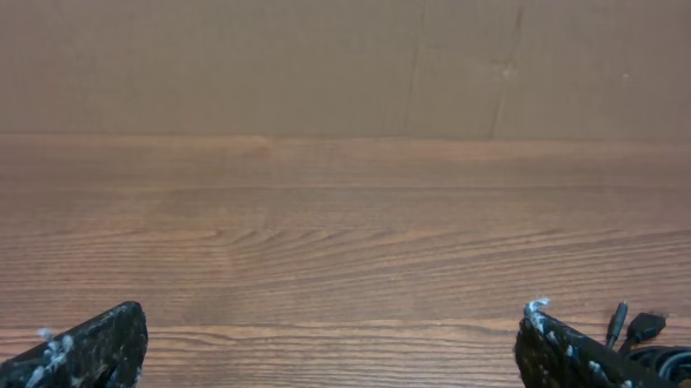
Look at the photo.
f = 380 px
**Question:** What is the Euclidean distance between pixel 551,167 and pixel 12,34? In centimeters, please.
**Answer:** 79.3 centimeters.

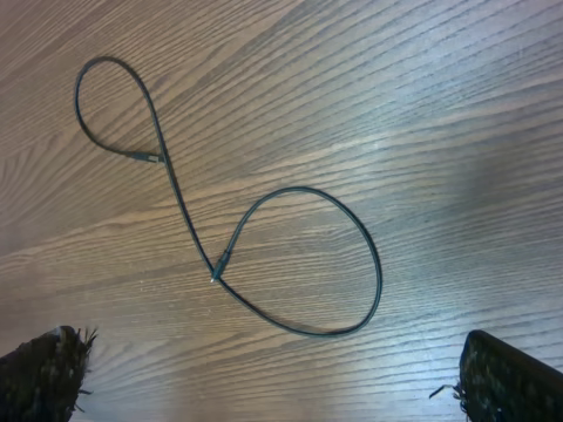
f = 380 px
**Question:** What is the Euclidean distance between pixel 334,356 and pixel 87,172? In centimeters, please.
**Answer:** 35.4 centimeters.

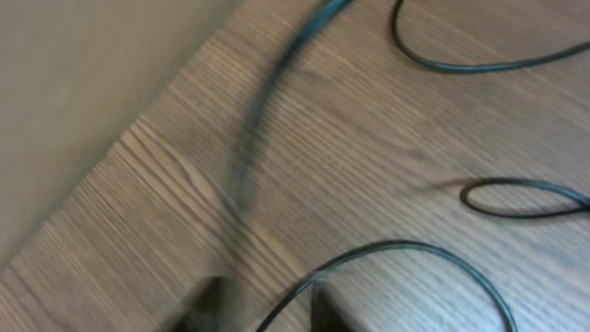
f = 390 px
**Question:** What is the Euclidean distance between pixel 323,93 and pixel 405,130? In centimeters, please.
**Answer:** 7.1 centimeters.

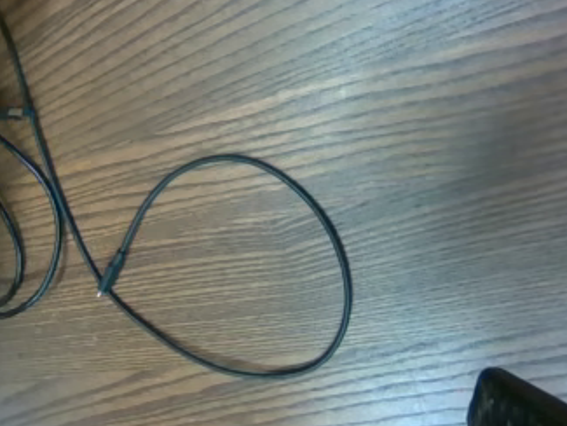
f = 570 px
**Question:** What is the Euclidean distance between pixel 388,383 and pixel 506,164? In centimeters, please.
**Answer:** 14.9 centimeters.

